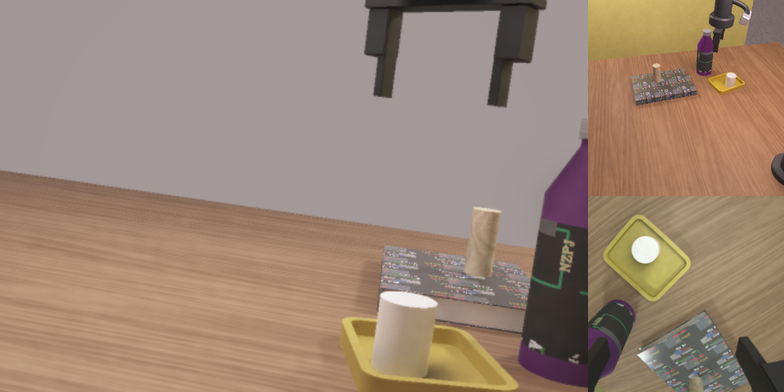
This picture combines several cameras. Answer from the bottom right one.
**Question:** Give me the depth of the cylinder at <646, 249>. Give it in centimetres.
**Answer:** around 19.7 centimetres

**Question:** Using depth, how far is the book at <694, 357> from the tray at <652, 272> in centimetres?
**Answer:** around 16.6 centimetres

**Question:** Guess how far the spot at <727, 270> is from the lens. Give it in centimetres.
**Answer:** around 26.2 centimetres

**Question:** If I'm looking through this camera, how far away is the bottle at <608, 326> in centimetres?
**Answer:** around 18.1 centimetres

**Question:** Taking the spot at <596, 226> as the closer one, how much farther is the book at <694, 357> in centimetres?
**Answer:** around 6.2 centimetres

**Question:** What's the camera's distance to the spot at <730, 310> in centimetres?
**Answer:** around 28.3 centimetres

**Question:** Taking 10 centimetres as the threshold, is the spot at <638, 216> beyond it from the camera? True or false?
**Answer:** true

